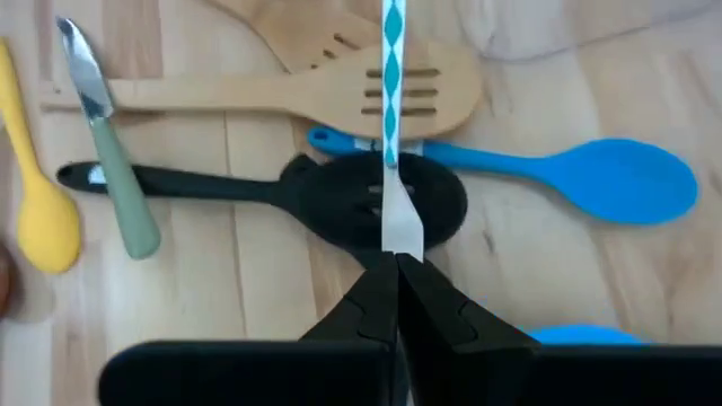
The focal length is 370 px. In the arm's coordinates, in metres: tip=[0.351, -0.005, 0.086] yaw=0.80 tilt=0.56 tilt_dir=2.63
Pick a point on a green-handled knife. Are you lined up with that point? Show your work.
Green-handled knife: pixel (119, 186)
Where the gripper would land: (409, 270)
Offset right in the image ≈ -0.165 m
Offset up in the image ≈ 0.046 m
Image right, in the arm's axes = (cos(yaw), sin(yaw)) = (cos(0.80), sin(0.80)) = (0.697, 0.717)
Image up, in the arm's axes = (-sin(yaw), cos(yaw)) = (-0.717, 0.697)
Move = offset right · image right + offset up · image up = -0.165 · (0.697, 0.717) + 0.046 · (-0.717, 0.697) = (-0.148, -0.086) m
Goal = tip + move = (0.351, -0.005) + (-0.148, -0.086) = (0.203, -0.091) m
Length of the move = √((-0.148)² + (-0.086)²) = 0.171 m
Lined up (within 0.02 m)? 0.171 ≥ 0.02, so no
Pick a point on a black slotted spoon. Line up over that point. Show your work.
Black slotted spoon: pixel (372, 203)
Where the gripper would land: (409, 270)
Offset right in the image ≈ -0.017 m
Offset up in the image ≈ 0.033 m
Image right, in the arm's axes = (cos(yaw), sin(yaw)) = (cos(0.80), sin(0.80)) = (0.697, 0.717)
Image up, in the arm's axes = (-sin(yaw), cos(yaw)) = (-0.717, 0.697)
Move = offset right · image right + offset up · image up = -0.017 · (0.697, 0.717) + 0.033 · (-0.717, 0.697) = (-0.036, 0.011) m
Goal = tip + move = (0.351, -0.005) + (-0.036, 0.011) = (0.315, 0.006) m
Length of the move = √((-0.036)² + 0.011²) = 0.038 m
Lined up before the move (within 0.02 m)? 0.038 ≥ 0.02, so no
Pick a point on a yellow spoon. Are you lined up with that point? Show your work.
Yellow spoon: pixel (45, 220)
Where the gripper would land: (409, 270)
Offset right in the image ≈ -0.239 m
Offset up in the image ≈ 0.031 m
Image right, in the arm's axes = (cos(yaw), sin(yaw)) = (cos(0.80), sin(0.80)) = (0.697, 0.717)
Image up, in the arm's axes = (-sin(yaw), cos(yaw)) = (-0.717, 0.697)
Move = offset right · image right + offset up · image up = -0.239 · (0.697, 0.717) + 0.031 · (-0.717, 0.697) = (-0.189, -0.150) m
Goal = tip + move = (0.351, -0.005) + (-0.189, -0.150) = (0.162, -0.155) m
Length of the move = √((-0.189)² + (-0.150)²) = 0.241 m
Lined up (within 0.02 m)? 0.241 ≥ 0.02, so no
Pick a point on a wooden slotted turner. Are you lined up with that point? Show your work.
Wooden slotted turner: pixel (340, 95)
Where the gripper would land: (409, 270)
Offset right in the image ≈ -0.037 m
Offset up in the image ≈ 0.100 m
Image right, in the arm's axes = (cos(yaw), sin(yaw)) = (cos(0.80), sin(0.80)) = (0.697, 0.717)
Image up, in the arm's axes = (-sin(yaw), cos(yaw)) = (-0.717, 0.697)
Move = offset right · image right + offset up · image up = -0.037 · (0.697, 0.717) + 0.100 · (-0.717, 0.697) = (-0.097, 0.043) m
Goal = tip + move = (0.351, -0.005) + (-0.097, 0.043) = (0.254, 0.038) m
Length of the move = √((-0.097)² + 0.043²) = 0.106 m
Lined up (within 0.02 m)? 0.106 ≥ 0.02, so no
